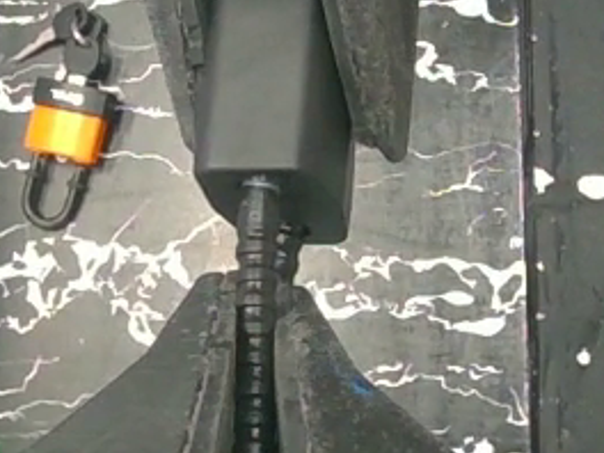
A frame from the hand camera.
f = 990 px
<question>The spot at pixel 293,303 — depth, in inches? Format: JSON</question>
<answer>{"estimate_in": 5.1}</answer>
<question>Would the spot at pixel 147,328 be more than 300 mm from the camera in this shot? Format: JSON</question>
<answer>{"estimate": true}</answer>
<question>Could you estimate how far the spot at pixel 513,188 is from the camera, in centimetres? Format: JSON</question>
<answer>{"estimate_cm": 53.8}</answer>
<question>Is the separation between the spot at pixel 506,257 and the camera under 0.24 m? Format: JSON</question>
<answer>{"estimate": false}</answer>
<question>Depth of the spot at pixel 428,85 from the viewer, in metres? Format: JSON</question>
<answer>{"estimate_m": 0.551}</answer>
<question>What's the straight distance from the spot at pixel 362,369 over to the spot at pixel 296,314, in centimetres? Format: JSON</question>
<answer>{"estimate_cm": 41.6}</answer>
